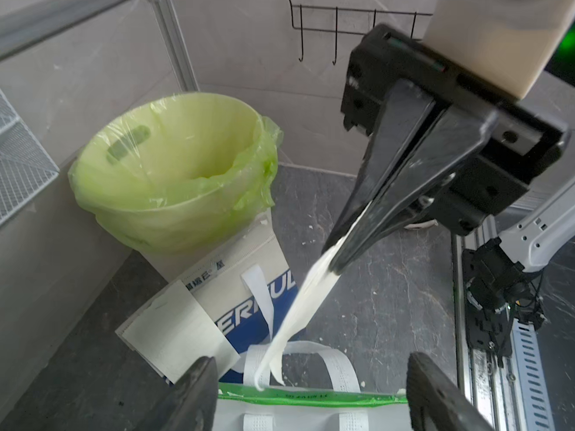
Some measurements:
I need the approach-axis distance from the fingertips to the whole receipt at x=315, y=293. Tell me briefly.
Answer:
Still 3.9 cm.
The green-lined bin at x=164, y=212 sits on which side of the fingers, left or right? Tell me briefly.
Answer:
Left, as far as I can tell.
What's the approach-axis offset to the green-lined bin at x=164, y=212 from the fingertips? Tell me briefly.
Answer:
24.6 cm from the fingertips.
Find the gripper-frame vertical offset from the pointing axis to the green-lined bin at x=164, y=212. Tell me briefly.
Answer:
It's 7.2 cm down.
